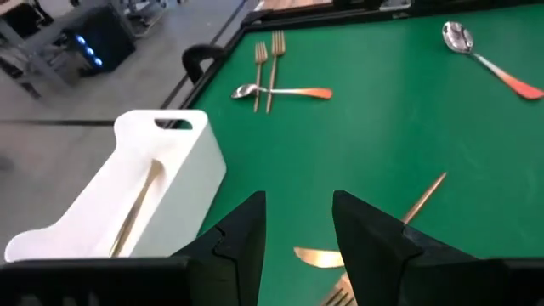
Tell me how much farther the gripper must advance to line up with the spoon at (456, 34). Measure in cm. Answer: Looking down the gripper's axis, the fingertips are behind the spoon at (456, 34) by 33.6 centimetres.
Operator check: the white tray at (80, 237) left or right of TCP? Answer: Relative to my fingers, the white tray at (80, 237) is on my left.
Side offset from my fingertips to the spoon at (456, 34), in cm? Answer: The horizontal offset in the image from the tool tip to the spoon at (456, 34) is 25.2 centimetres right.
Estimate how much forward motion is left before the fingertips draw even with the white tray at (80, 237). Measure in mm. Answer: The fingertips would come level with the white tray at (80, 237) after a forward move of 152 millimetres.
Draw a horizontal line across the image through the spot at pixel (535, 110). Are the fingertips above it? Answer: No.
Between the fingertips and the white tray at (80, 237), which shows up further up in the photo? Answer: In the photo, the fingertips appear further up.
